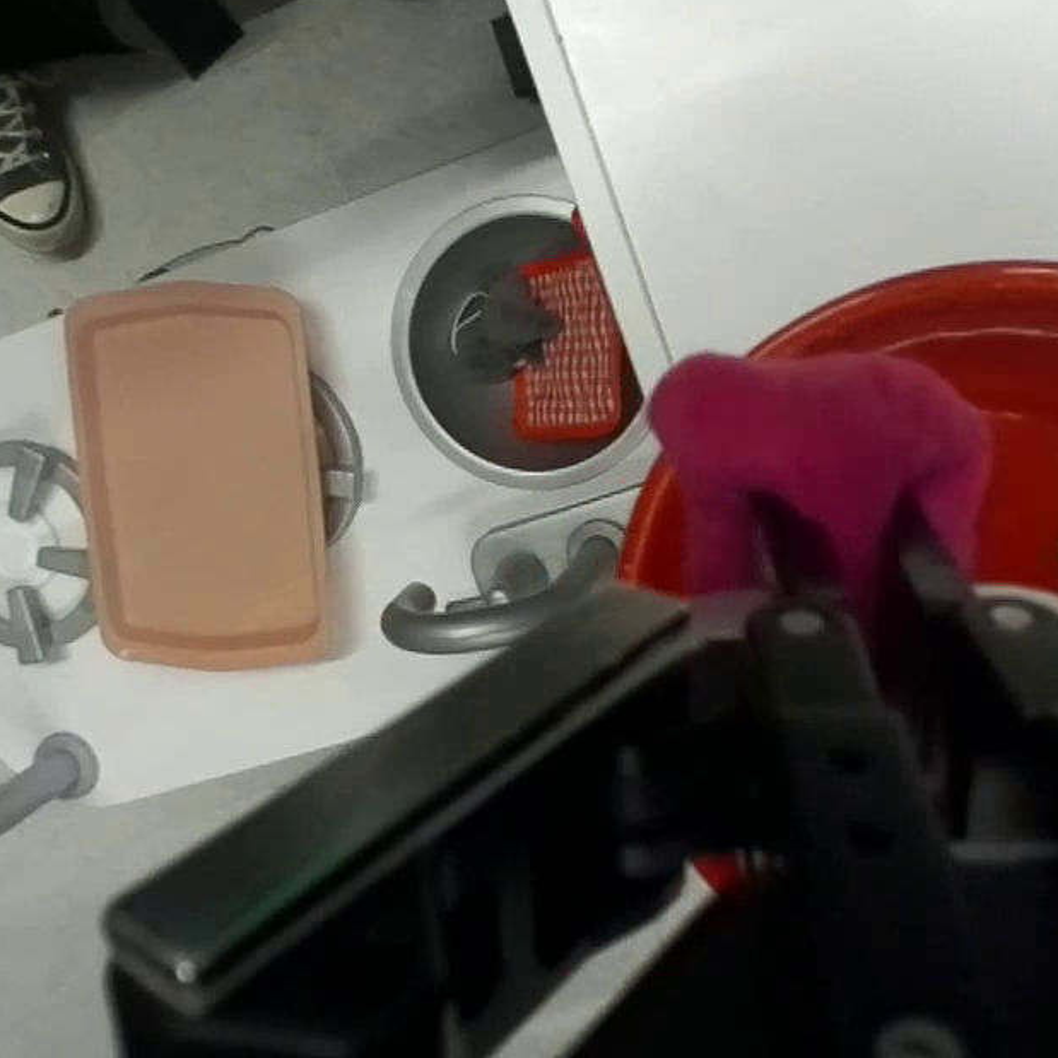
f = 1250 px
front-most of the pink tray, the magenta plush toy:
magenta plush toy
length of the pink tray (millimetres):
230
